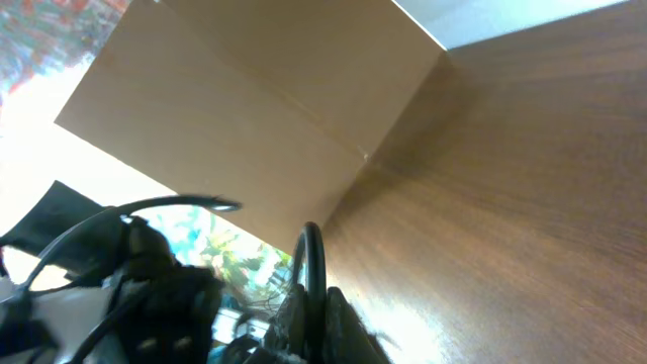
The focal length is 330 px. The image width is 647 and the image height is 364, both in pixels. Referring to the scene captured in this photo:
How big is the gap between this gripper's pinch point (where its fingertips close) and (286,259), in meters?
2.90

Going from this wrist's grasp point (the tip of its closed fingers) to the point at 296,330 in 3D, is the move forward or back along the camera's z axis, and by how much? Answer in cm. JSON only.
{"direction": "back", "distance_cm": 2.7}

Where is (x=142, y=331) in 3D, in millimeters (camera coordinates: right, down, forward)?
(-111, 93, 203)

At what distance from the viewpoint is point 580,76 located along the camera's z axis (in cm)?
54.4

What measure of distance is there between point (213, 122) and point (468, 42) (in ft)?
2.48

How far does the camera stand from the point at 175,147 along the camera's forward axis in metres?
0.91

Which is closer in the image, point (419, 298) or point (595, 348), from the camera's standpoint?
point (595, 348)

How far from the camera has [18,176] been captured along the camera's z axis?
2299 mm

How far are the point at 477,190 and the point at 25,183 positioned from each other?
2.94m

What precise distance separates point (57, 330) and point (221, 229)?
263.3 cm

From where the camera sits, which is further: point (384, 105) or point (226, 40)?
point (384, 105)

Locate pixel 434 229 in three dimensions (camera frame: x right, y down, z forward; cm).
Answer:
(22.1, 9.2, 63.9)

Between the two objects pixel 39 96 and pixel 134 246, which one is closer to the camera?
pixel 134 246

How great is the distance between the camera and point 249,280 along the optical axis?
2852 mm

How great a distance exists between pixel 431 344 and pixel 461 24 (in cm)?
79.2

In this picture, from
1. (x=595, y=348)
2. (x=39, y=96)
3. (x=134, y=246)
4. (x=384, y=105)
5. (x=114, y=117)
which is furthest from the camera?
(x=39, y=96)

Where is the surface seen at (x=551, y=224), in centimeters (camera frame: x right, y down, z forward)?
(31.8, 6.0, 44.8)

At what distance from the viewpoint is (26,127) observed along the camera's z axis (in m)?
2.25

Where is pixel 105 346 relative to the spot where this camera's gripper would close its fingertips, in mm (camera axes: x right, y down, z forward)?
(-127, 62, 97)

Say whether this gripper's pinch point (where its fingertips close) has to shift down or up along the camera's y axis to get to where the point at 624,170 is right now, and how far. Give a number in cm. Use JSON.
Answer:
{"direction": "up", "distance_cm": 4.9}

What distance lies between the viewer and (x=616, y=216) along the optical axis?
0.39 m

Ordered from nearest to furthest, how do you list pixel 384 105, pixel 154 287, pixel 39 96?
pixel 154 287 → pixel 384 105 → pixel 39 96

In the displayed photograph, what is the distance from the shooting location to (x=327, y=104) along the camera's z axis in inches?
38.78

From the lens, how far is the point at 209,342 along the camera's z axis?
21.9 centimetres

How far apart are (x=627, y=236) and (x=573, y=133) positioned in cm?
18.9

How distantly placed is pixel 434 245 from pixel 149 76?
2.667 ft

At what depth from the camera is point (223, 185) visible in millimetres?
966
